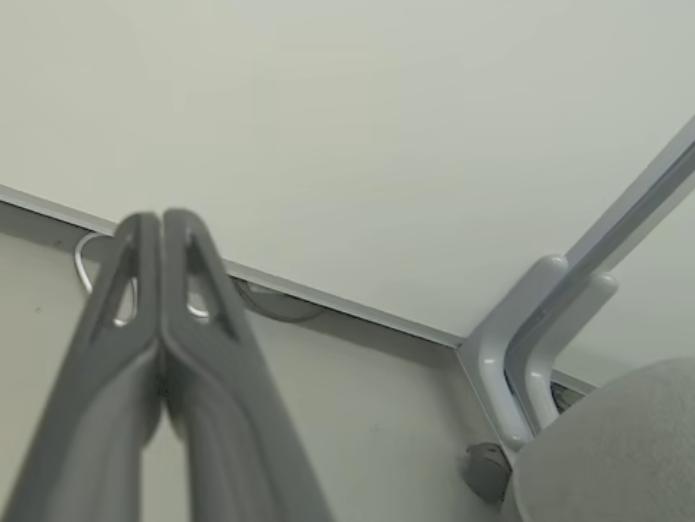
The spot at (665, 239) appears at a camera distance of 94.9cm.
Comparing how far the spot at (113, 94) and the spot at (454, 519) are from the camera, the nearer is the spot at (113, 94).
Behind the spot at (522, 93), at a greater camera distance, sits the spot at (500, 451), by 15.0cm.
Between the spot at (687, 485) and the spot at (333, 110), the nearer to the camera turns out to be the spot at (687, 485).
The straight-line distance between the spot at (522, 93) and the spot at (687, 485) is 38.5cm.
